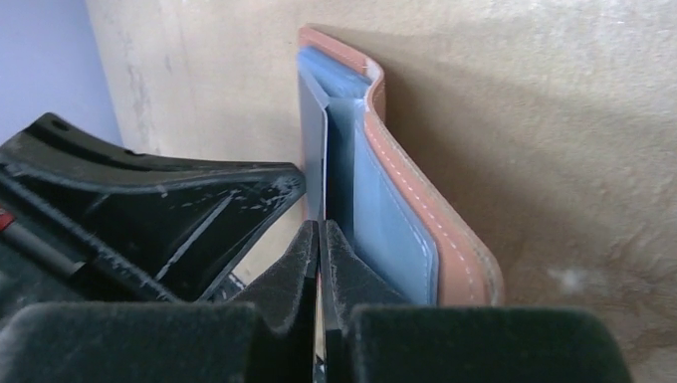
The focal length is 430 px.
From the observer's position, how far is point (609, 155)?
10.3 centimetres

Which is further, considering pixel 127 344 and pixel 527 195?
pixel 527 195

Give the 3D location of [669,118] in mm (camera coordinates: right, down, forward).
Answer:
(69, -15, 91)

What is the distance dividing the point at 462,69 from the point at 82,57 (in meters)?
0.69

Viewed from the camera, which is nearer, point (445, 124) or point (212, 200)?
point (445, 124)

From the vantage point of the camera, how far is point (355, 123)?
0.13 metres

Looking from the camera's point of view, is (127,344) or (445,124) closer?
(127,344)

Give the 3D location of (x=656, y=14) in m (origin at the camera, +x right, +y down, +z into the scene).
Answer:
(0.064, -0.035, 0.087)

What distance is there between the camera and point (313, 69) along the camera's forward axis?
0.16m

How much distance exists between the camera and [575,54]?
102 mm

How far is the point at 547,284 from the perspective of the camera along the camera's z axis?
0.13m

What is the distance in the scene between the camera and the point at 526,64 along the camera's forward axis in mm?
112

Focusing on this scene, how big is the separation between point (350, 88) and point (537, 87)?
5.8cm

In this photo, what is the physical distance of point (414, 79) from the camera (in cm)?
14.4

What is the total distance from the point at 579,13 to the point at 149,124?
0.46 meters

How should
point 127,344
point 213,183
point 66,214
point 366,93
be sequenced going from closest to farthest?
point 127,344
point 366,93
point 66,214
point 213,183

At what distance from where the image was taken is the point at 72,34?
2.041 feet

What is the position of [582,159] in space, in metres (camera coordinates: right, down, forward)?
(0.060, -0.008, 0.108)

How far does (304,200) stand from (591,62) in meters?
0.15

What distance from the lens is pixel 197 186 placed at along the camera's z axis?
183mm

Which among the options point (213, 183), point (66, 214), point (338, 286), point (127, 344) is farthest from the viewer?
point (213, 183)
